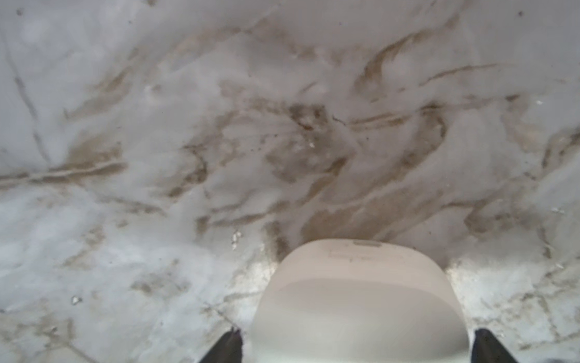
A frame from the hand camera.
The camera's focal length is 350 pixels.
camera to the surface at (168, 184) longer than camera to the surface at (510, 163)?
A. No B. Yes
B.
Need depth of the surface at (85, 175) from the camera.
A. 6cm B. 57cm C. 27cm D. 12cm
D.
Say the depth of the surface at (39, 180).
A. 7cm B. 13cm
B.
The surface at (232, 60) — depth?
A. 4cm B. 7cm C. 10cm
C.
